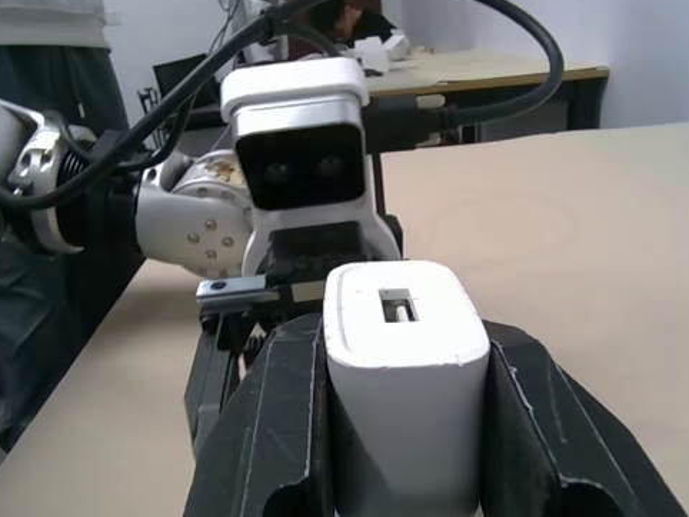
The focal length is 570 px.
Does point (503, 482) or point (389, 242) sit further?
point (389, 242)

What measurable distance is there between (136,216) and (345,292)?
235 mm

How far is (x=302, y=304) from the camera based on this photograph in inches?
7.50

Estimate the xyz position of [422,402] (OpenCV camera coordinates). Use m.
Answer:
(0.010, 0.019, 0.072)

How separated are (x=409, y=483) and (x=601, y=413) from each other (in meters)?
0.027

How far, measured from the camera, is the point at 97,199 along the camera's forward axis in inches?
11.41

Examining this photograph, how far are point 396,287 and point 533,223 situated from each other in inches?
14.34

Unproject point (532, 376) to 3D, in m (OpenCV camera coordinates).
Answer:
(0.023, 0.015, 0.070)

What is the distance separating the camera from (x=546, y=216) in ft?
1.428

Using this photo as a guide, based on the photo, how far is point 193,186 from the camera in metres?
0.292

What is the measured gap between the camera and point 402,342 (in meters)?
0.075

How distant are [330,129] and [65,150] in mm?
182

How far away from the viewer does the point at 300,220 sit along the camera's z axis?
20.4 cm

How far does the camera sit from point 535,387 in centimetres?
6.8

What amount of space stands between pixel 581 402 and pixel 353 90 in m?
0.133

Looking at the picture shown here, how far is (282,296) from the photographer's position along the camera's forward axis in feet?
0.618

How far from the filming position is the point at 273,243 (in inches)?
7.93

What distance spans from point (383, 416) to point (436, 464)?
0.011m

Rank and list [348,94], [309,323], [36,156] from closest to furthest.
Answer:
[309,323] < [348,94] < [36,156]

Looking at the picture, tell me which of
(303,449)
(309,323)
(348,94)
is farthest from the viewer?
(348,94)

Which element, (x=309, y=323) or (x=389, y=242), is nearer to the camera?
(x=309, y=323)

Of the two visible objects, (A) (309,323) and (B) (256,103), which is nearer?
(A) (309,323)

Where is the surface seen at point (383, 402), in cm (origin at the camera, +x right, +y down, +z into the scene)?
(0.5, 1.8, 7.2)
